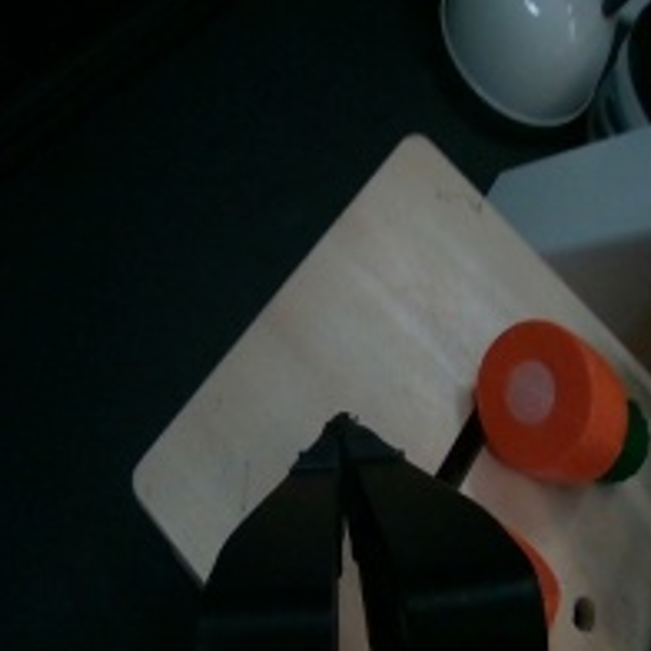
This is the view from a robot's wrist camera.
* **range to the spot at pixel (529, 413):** 15.0 cm
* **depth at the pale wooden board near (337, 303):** 17.5 cm
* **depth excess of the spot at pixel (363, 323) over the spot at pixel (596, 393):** 3.3 cm
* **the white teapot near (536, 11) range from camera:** 34.7 cm
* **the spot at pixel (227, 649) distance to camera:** 6.8 cm
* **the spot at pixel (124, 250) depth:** 33.2 cm
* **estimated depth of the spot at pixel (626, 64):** 33.2 cm
